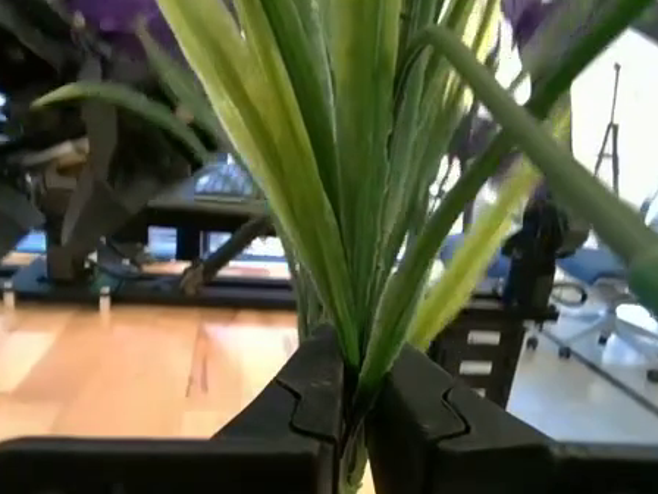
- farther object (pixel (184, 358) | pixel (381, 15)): Pixel (184, 358).
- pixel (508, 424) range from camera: 6.3cm.
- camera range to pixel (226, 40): 8.7cm.
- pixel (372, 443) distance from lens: 8.5cm.
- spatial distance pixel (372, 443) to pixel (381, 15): 7.7cm.
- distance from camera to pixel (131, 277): 59.8cm.
